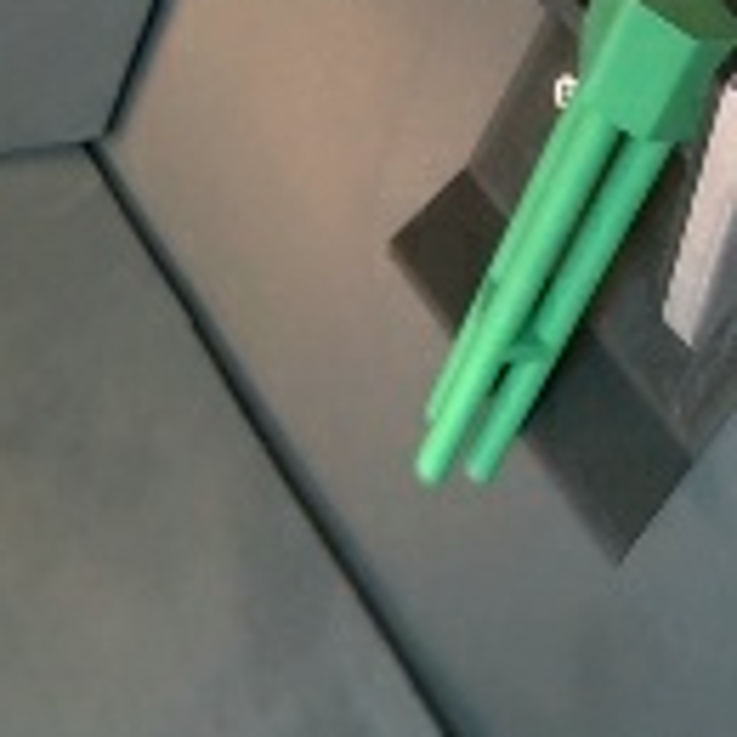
In the real scene, the spot at pixel (x=399, y=371) and the spot at pixel (x=206, y=677) are separated by 13 cm, point to point.
For the spot at pixel (x=433, y=121) versus the spot at pixel (x=524, y=394), closer to the camera is the spot at pixel (x=524, y=394).
The vector from the spot at pixel (x=524, y=394) to the spot at pixel (x=433, y=121) has a length of 11 cm.
From the viewpoint of this photo, the spot at pixel (x=206, y=677) is 40 cm away.
Measured from the camera, the farther of the spot at pixel (x=359, y=581) and the spot at pixel (x=524, y=513) is the spot at pixel (x=359, y=581).
